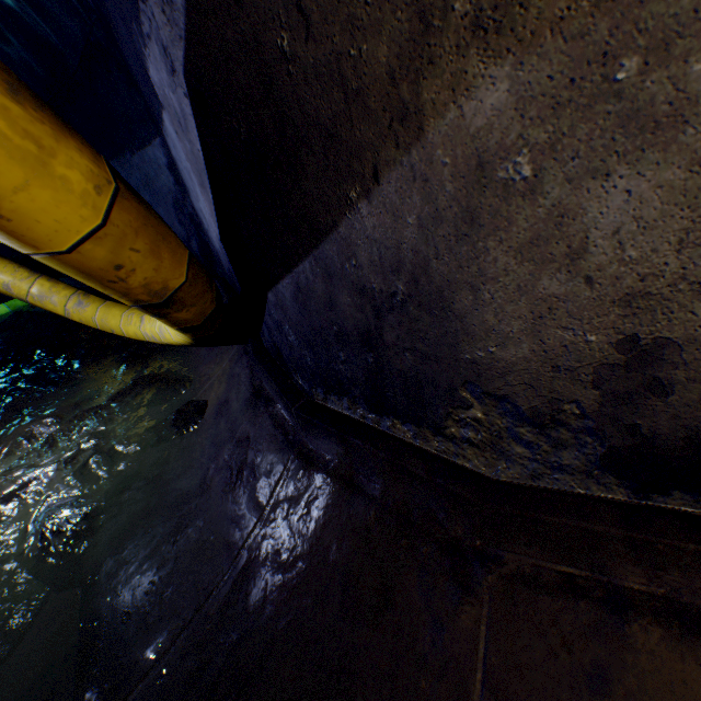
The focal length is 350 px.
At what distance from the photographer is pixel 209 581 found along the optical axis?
1645 mm

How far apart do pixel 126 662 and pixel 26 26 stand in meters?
6.20

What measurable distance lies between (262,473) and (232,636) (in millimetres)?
687

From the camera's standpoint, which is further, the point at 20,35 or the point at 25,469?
the point at 20,35

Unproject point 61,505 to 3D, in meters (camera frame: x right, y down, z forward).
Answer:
(-1.80, 0.97, 2.19)

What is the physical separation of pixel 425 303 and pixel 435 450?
62 centimetres

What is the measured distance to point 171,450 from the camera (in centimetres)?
257

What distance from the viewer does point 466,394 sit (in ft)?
3.47

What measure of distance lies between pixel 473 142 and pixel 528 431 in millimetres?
769

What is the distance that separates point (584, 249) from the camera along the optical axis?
711 mm

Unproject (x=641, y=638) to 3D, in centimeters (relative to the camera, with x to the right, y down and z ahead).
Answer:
(79, 78, 95)

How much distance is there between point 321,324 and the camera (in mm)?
1375

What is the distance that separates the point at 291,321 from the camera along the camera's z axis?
1.51 metres

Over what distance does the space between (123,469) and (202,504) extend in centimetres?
95

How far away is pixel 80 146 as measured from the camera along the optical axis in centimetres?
111

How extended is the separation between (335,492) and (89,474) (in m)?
2.06

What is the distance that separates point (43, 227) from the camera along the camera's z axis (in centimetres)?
107

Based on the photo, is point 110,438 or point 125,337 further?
point 125,337

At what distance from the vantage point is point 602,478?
1007 mm

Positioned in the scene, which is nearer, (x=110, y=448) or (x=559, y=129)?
(x=559, y=129)

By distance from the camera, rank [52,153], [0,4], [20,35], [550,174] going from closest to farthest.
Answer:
[550,174] → [52,153] → [0,4] → [20,35]

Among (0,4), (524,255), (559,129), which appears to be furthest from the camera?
(0,4)

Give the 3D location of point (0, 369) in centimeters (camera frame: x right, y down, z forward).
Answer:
(-454, 25, 455)
